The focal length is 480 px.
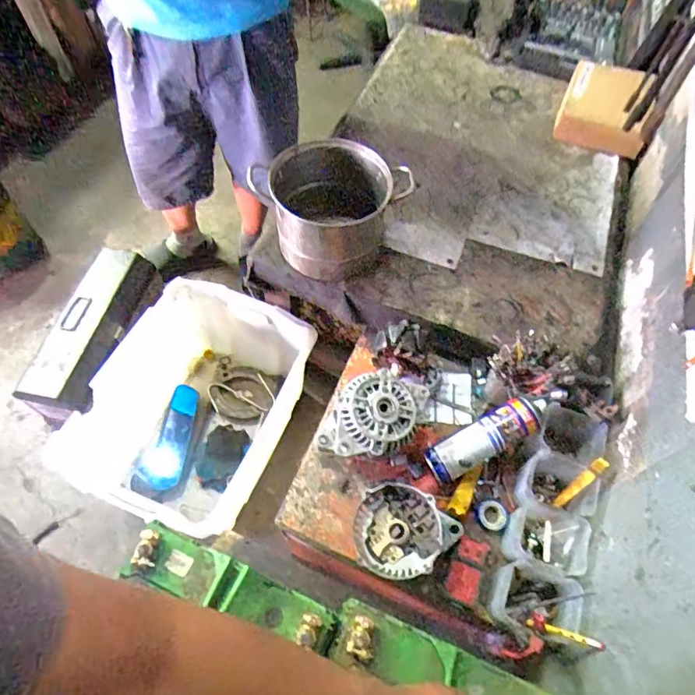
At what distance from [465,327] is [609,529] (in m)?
0.42

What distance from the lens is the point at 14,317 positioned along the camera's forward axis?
157.7 cm

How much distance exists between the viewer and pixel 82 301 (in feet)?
4.54

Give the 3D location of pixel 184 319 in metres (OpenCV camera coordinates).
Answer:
(-0.457, -0.080, 1.343)

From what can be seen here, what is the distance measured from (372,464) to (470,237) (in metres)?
0.56

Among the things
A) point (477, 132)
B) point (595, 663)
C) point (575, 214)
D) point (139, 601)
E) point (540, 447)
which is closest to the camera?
point (139, 601)

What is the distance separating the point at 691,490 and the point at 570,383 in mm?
292

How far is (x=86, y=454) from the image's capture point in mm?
1437

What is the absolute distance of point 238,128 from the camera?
126.9 cm

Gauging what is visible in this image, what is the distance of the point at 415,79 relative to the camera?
4.712ft

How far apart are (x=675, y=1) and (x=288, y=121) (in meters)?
1.07

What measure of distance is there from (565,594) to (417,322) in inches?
20.52

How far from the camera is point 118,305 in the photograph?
1.37 meters

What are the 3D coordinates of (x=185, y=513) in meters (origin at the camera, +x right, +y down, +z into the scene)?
(-0.425, 0.435, 1.254)

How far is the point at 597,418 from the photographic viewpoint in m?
0.82

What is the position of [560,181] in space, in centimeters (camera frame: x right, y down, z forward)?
(53.6, -41.7, 120.6)

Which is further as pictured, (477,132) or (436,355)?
(477,132)

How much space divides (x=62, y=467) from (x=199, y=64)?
3.779 ft

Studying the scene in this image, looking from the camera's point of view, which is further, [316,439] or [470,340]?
[470,340]

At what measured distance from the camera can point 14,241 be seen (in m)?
1.52

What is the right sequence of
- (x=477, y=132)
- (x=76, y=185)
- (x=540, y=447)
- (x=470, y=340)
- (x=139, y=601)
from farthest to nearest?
(x=76, y=185)
(x=477, y=132)
(x=470, y=340)
(x=540, y=447)
(x=139, y=601)

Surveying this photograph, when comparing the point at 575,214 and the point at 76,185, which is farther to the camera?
the point at 76,185

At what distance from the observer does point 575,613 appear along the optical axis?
0.69 metres
